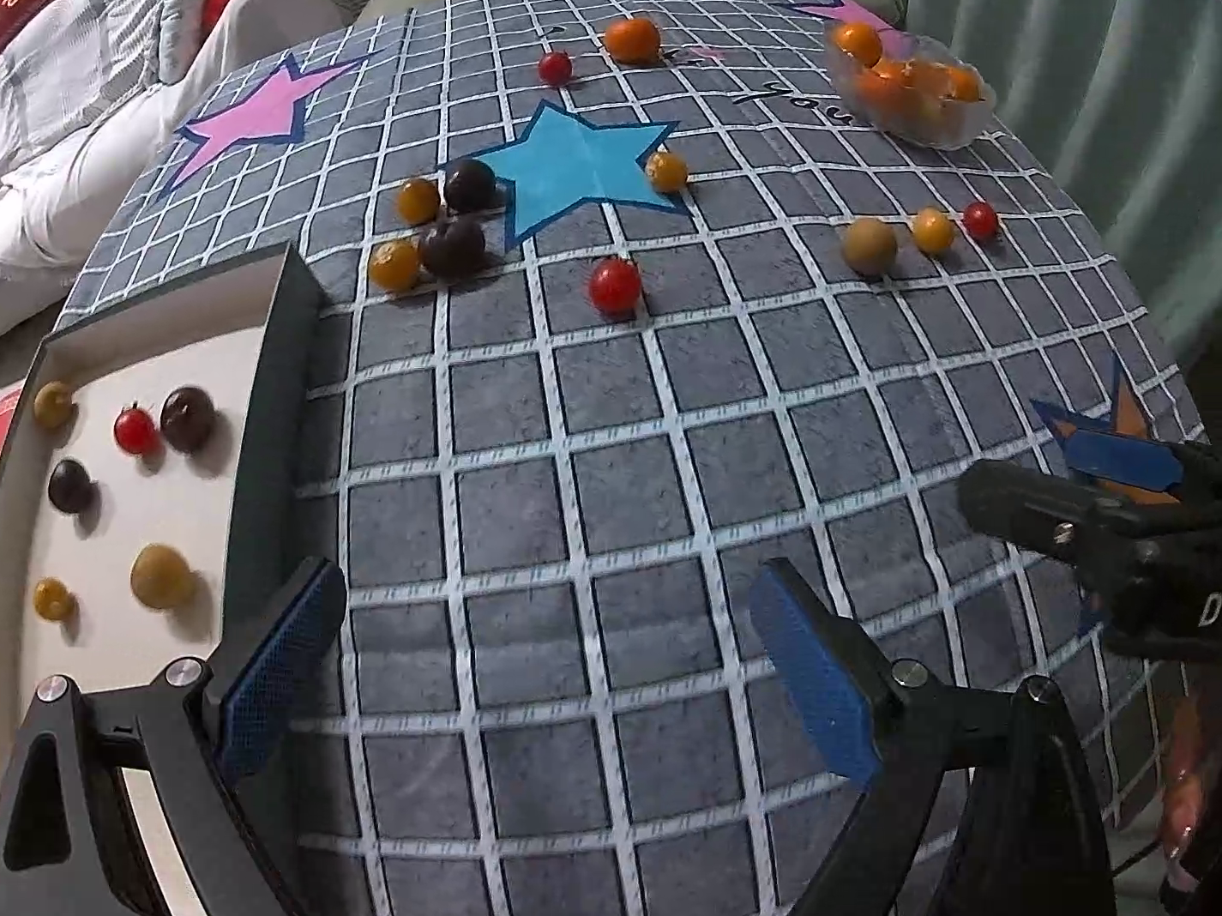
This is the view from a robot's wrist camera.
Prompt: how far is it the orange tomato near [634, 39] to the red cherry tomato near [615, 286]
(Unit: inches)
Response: 9.1

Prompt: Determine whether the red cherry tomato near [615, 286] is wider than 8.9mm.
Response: yes

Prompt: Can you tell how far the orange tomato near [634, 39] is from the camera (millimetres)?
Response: 290

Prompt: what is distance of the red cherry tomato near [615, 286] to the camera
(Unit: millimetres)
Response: 193

